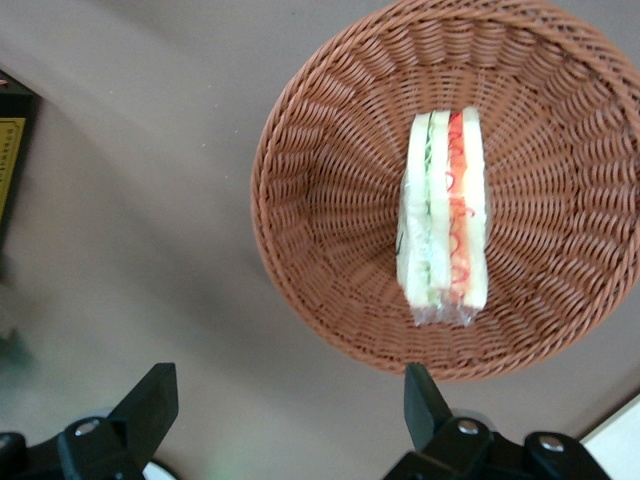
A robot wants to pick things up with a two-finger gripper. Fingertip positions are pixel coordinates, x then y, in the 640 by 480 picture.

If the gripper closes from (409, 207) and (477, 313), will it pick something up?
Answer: No

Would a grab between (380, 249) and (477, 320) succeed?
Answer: Yes

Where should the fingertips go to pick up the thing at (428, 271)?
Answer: [[378, 244], [517, 230]]

